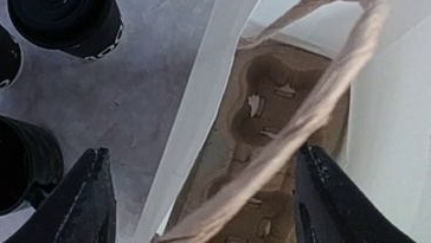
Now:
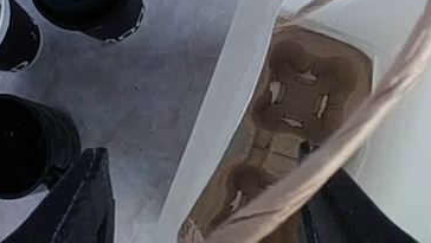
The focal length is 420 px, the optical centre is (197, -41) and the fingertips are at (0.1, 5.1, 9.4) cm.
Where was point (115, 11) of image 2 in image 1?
[93, 29]
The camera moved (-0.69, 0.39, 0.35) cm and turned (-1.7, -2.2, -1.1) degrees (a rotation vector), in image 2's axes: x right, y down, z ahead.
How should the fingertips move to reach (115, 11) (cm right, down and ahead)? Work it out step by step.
Same point in image 1: (93, 29)
Lens distortion: small
Corrected for the turn = (93, 29) rotated by (1.7, 2.2, 1.1) degrees = (109, 14)
Parallax in x = 109 - 115 = -6 px, too small to triangulate
Estimated depth ≈ 31.0 cm
Right of the camera ≈ -6.2 cm
Down from the camera ≈ 3.9 cm
Offset = (right, down, depth) - fingertips = (-6.2, 3.9, 31.0) - (0.1, 5.1, 9.4) = (-6.3, -1.2, 21.6) cm
Between the fingers? no
